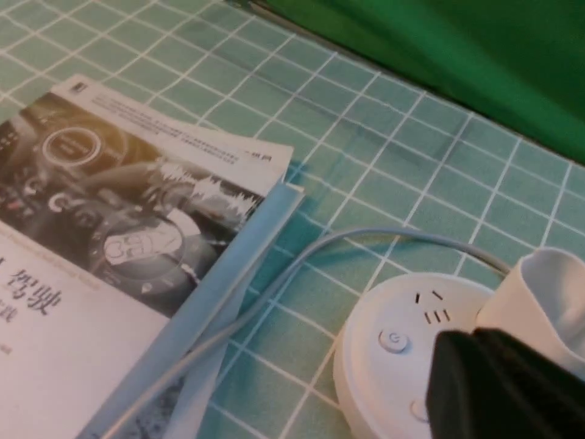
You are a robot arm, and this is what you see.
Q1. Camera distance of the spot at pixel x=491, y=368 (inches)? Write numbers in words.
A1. Four inches.

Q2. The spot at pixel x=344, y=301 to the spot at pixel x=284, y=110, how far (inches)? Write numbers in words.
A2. Eight inches.

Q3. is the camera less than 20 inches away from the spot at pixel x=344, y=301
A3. Yes.

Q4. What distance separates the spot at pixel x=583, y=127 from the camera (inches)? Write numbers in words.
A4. Nineteen inches.

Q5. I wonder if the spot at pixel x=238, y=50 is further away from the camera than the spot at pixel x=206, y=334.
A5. Yes.

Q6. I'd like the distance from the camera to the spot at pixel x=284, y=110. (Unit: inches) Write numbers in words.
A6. Nineteen inches.

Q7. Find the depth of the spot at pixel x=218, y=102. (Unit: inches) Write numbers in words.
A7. Nineteen inches.

